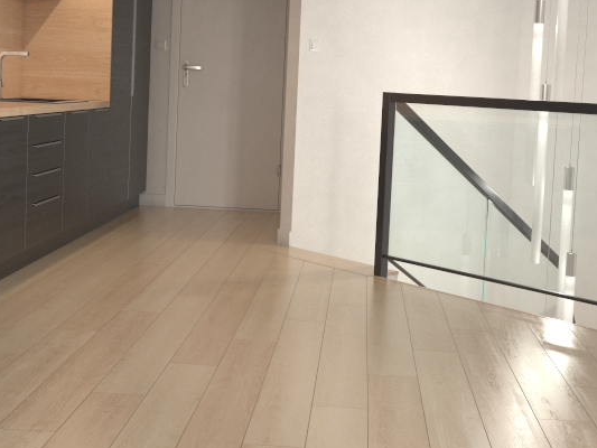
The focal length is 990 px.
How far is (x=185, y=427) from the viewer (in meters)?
3.01

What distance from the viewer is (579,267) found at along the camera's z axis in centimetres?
451

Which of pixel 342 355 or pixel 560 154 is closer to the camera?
pixel 342 355

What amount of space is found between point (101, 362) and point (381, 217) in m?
2.17

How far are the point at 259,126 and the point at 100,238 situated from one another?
196 cm

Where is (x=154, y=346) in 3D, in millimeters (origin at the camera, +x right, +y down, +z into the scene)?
(-553, 467, 3865)

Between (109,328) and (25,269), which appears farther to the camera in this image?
(25,269)

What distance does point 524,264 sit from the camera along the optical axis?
15.5 ft

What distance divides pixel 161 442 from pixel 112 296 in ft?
6.22

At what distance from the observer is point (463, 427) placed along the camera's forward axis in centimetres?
311

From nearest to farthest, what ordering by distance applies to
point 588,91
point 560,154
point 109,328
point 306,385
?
point 306,385
point 109,328
point 560,154
point 588,91

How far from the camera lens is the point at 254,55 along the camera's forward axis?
25.3 feet

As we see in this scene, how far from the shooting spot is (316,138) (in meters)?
6.30

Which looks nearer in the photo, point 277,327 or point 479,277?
point 277,327

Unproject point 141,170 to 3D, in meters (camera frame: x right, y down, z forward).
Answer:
(-1.21, -0.41, 7.71)

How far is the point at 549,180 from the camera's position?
4.60m

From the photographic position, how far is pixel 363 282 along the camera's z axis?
5.25 m

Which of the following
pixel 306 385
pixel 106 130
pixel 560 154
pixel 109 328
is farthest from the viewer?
pixel 106 130

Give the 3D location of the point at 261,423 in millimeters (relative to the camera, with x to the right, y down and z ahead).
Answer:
(-111, 603, 3064)

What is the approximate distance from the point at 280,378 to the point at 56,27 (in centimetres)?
386

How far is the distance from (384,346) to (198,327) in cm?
78

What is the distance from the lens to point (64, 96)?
6.61 m

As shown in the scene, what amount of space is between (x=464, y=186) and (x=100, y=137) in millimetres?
2591
